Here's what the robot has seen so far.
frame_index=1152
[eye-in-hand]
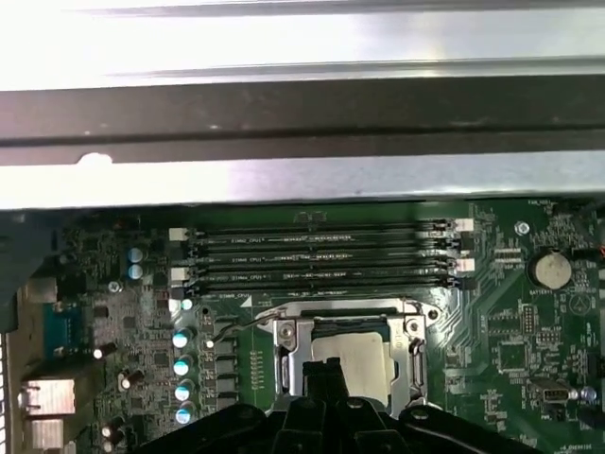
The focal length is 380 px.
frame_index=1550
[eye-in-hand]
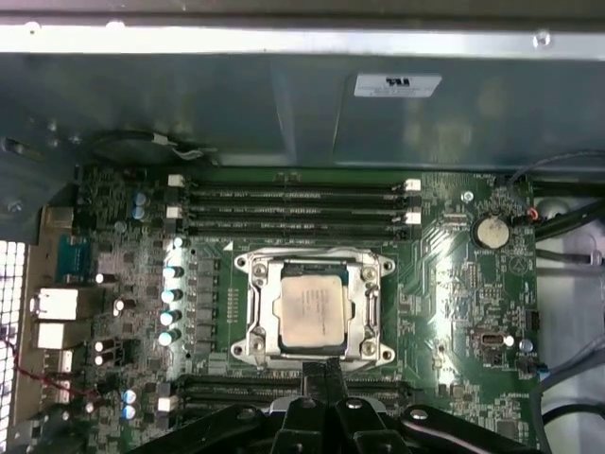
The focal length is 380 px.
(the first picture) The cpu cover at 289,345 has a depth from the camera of 8 inches.
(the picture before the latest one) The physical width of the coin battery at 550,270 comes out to 1 inch.
